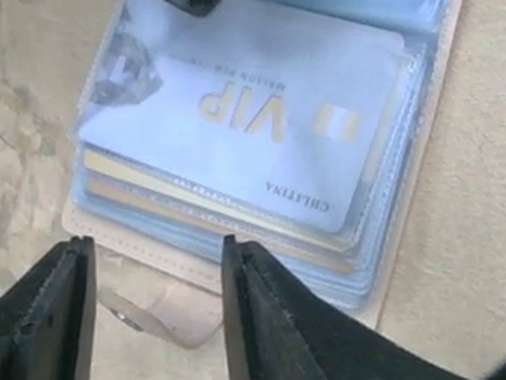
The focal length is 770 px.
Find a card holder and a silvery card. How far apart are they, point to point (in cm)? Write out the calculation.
Card holder: at (183, 305), depth ≈ 23.2 cm
Silvery card: at (239, 94), depth ≈ 21.6 cm
Gap across the image ≈ 6.6 cm
Depth gap = 23.2 - 21.6 = 1.6 cm
Distance = √(gap across the image² + depth gap²) = √(6.6² + 1.6²) = 6.8 cm
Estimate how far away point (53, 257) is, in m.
0.129
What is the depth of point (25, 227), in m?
0.264
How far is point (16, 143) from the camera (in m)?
0.270
